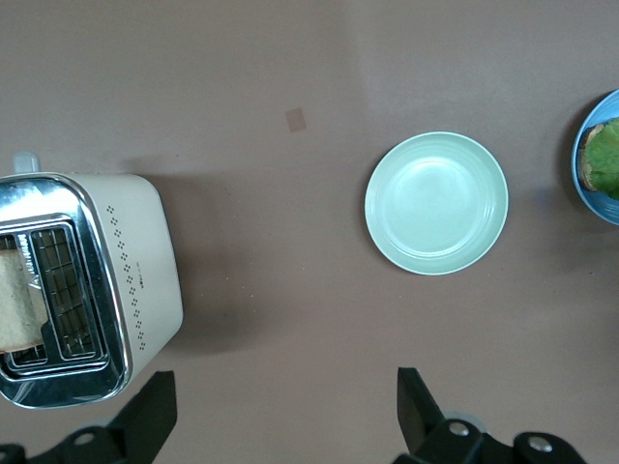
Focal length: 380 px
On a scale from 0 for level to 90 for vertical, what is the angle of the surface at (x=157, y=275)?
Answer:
Approx. 90°.
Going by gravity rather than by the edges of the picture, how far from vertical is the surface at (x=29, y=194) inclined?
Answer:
Approx. 85°.
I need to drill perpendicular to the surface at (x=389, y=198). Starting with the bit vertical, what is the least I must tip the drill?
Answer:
Approx. 9°.
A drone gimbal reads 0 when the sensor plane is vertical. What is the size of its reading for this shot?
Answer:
Approx. 81°.
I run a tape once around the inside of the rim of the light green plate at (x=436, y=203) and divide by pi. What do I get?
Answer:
Approx. 19 centimetres.
